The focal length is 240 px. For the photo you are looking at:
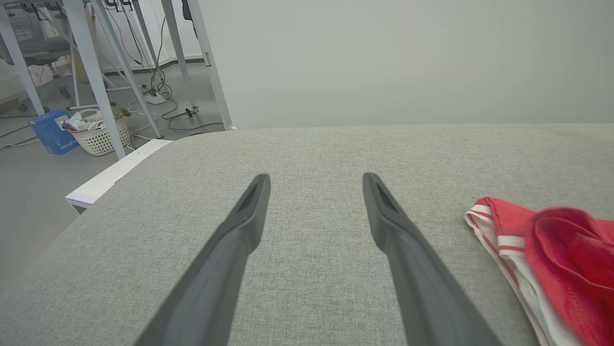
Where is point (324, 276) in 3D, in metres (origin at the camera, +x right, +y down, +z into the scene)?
(0.015, 0.090, 0.188)

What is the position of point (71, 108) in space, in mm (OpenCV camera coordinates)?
(-1891, -455, 1798)

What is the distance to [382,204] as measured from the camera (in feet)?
0.276

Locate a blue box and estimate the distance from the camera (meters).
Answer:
(50, 129), 1.155 meters

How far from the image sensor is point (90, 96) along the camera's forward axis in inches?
77.69

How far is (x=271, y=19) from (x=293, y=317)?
577 mm

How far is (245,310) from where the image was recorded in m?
0.174

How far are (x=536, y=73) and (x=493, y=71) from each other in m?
0.095

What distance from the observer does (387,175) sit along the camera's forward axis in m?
0.278

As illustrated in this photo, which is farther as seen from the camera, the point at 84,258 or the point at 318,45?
the point at 318,45

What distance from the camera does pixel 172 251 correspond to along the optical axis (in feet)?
0.730

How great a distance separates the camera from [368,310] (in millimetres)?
166

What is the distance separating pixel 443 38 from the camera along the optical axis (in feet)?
1.642

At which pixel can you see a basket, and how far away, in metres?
(98, 137), 1.109 metres

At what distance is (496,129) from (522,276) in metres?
0.290

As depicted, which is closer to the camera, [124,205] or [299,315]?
[299,315]

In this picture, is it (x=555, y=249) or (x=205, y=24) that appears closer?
(x=555, y=249)

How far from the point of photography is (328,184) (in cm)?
27.5

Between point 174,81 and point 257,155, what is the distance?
2.241 meters
